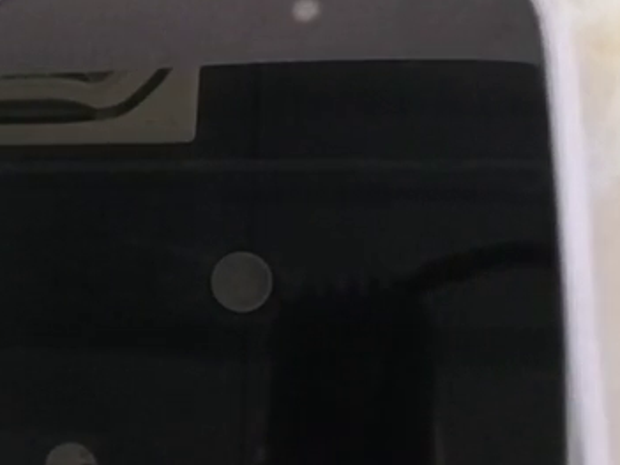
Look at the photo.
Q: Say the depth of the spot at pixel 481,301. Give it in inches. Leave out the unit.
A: 3.8
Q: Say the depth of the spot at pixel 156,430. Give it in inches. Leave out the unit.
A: 3.7
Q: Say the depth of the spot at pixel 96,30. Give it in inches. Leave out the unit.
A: 4.1
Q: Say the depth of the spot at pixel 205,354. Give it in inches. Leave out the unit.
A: 3.7
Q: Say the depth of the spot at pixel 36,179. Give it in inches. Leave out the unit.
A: 3.9
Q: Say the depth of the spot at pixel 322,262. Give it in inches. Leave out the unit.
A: 3.9
